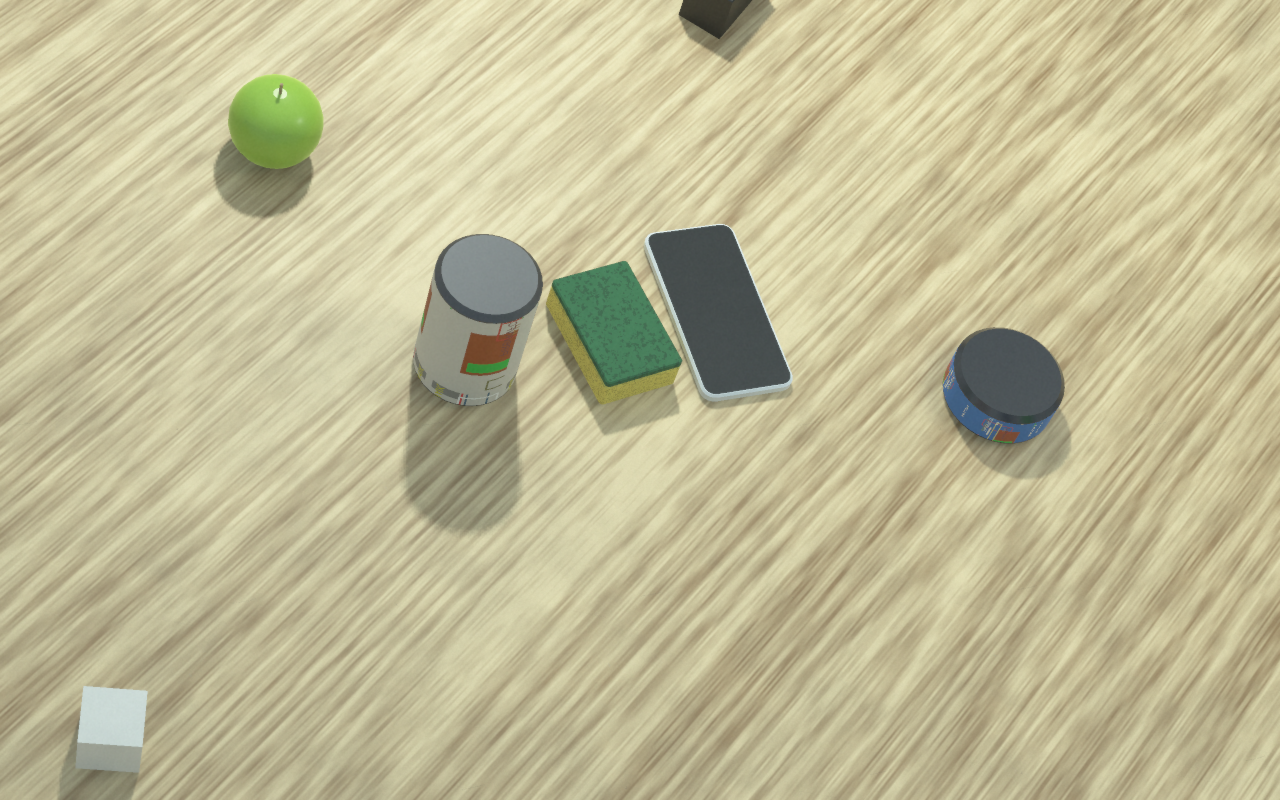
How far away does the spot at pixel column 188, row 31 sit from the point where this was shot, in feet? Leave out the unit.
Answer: 6.3
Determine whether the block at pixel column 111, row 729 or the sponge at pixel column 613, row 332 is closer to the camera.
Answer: block
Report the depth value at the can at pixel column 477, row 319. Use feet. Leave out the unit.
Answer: 5.6
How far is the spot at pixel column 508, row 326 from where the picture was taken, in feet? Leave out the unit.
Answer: 5.6
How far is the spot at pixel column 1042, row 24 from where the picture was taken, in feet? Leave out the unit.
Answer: 7.0
